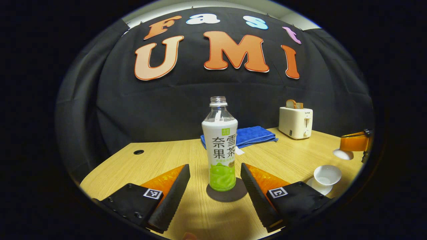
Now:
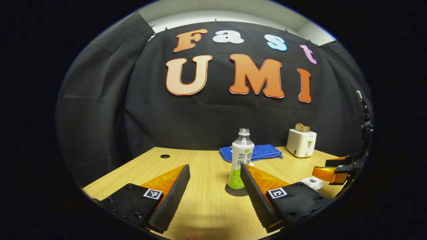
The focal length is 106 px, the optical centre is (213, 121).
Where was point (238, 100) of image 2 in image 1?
[216, 77]
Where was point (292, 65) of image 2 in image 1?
[275, 41]
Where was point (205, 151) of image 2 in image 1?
[184, 141]
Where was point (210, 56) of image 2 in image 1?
[182, 36]
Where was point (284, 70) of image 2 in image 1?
[266, 46]
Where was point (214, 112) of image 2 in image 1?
[188, 94]
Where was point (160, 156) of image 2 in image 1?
[134, 152]
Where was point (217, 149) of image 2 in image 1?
[197, 137]
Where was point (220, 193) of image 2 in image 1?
[201, 194]
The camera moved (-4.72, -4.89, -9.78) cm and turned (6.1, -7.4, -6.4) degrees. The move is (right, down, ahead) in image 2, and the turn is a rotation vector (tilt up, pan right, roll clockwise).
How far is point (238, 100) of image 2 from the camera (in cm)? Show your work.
Same point in image 1: (216, 77)
Lens distortion: too large to triangulate
Depth ≈ 60.8 cm
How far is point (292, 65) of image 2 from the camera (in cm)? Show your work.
Same point in image 1: (275, 41)
Lens distortion: too large to triangulate
Depth ≈ 56.3 cm
